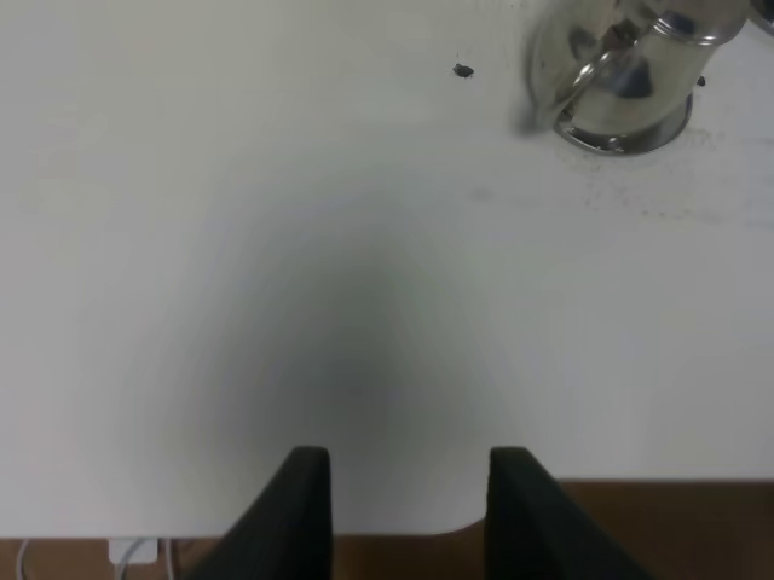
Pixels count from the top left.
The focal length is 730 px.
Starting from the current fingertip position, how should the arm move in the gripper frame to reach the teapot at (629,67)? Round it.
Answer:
right 11 centimeters; up 4 centimeters; forward 26 centimeters
